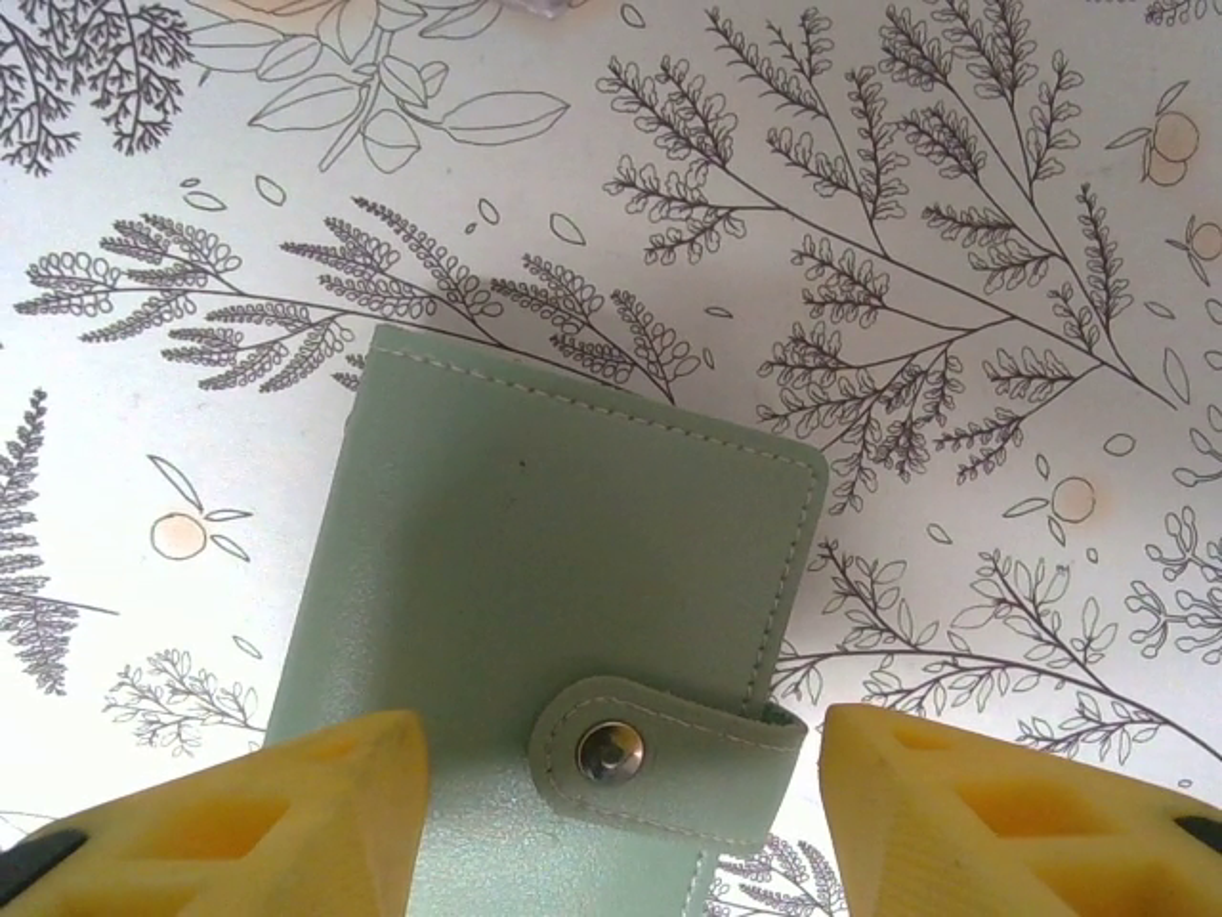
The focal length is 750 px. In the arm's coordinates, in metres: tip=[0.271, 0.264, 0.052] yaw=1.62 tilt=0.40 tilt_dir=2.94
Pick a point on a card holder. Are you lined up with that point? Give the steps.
Card holder: pixel (556, 554)
Going straight down, the gripper lands at: (625, 738)
Error right in the image ≈ -0.008 m
Error up in the image ≈ 0.023 m
Image right, in the arm's axes = (cos(yaw), sin(yaw)) = (cos(1.62), sin(1.62)) = (-0.049, 0.999)
Image up, in the arm's axes = (-sin(yaw), cos(yaw)) = (-0.999, -0.049)
Move = error right × image right + error up × image up = -0.008 × (-0.049, 0.999) + 0.023 × (-0.999, -0.049) = (-0.023, -0.009) m
Target = tip + move = (0.271, 0.264) + (-0.023, -0.009) = (0.248, 0.255) m
Length of the move = √((-0.023)² + (-0.009)²) = 0.025 m
Lined up (within 0.02 m)? 0.025 ≥ 0.02, so no
